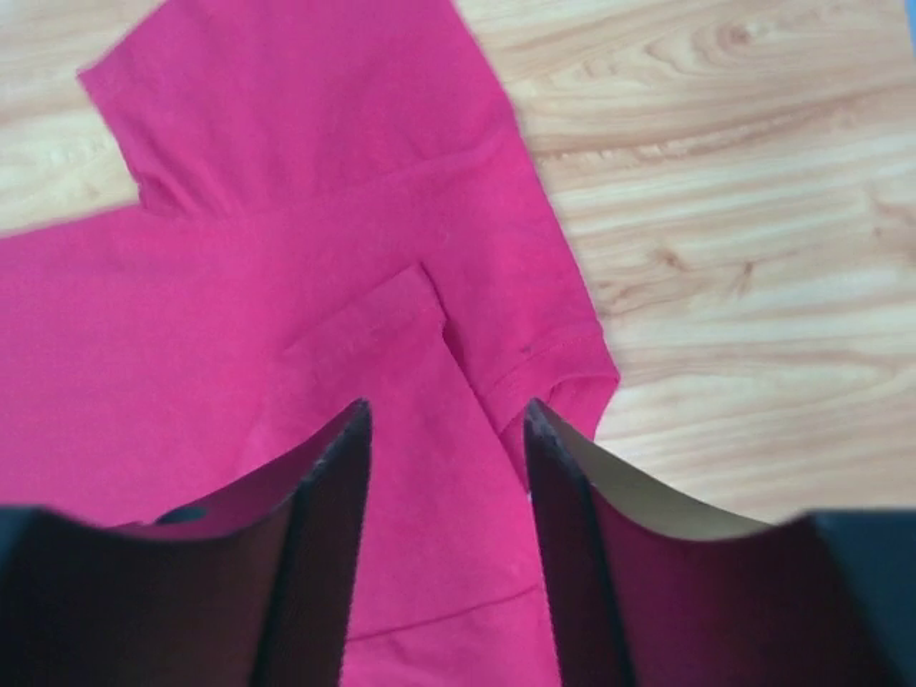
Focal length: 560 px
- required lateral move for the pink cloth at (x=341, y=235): left
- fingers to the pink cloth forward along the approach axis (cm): 15.4
